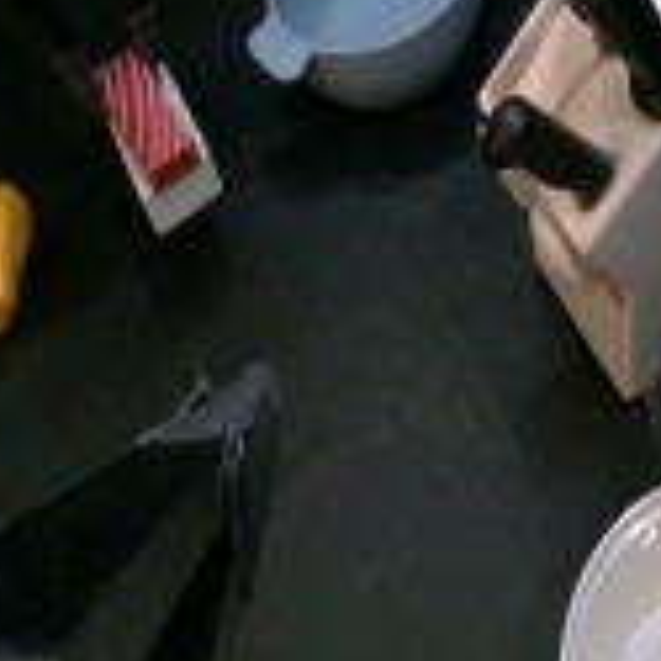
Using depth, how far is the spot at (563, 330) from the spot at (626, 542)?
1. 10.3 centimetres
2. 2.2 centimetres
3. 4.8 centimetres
1. 10.3 centimetres
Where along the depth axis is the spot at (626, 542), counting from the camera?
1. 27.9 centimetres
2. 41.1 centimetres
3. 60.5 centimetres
1. 27.9 centimetres
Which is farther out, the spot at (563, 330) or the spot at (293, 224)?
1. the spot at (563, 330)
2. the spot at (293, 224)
2. the spot at (293, 224)
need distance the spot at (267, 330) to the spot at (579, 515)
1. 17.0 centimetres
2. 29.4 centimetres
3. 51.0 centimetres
1. 17.0 centimetres
